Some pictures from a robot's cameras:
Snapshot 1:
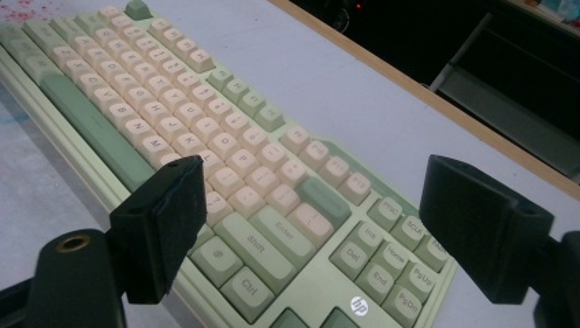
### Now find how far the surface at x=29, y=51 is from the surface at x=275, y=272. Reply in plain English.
234 millimetres

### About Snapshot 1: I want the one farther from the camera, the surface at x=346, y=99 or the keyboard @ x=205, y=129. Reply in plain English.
That would be the surface at x=346, y=99.

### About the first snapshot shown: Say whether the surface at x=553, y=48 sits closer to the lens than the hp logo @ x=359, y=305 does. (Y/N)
N.

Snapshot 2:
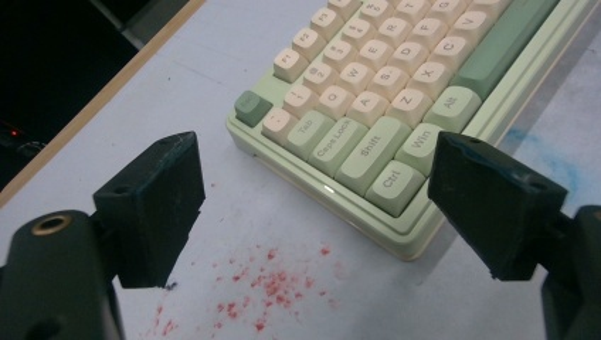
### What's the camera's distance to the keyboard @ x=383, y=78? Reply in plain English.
Roughly 164 millimetres from the viewpoint.

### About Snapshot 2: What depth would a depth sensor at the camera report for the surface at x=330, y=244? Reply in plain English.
It's 163 millimetres away.

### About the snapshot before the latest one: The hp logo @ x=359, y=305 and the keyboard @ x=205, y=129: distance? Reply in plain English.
My estimate is 148 millimetres.

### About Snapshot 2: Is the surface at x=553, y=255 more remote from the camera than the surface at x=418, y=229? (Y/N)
N.

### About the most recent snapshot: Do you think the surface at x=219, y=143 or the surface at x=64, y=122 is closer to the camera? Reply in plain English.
The surface at x=219, y=143 is closer to the camera.

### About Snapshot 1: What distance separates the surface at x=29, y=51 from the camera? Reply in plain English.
I'd say 213 millimetres.

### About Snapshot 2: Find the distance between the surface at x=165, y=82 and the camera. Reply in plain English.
328 millimetres from the camera.

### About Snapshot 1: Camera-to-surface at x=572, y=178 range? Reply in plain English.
I'd estimate 1364 millimetres.

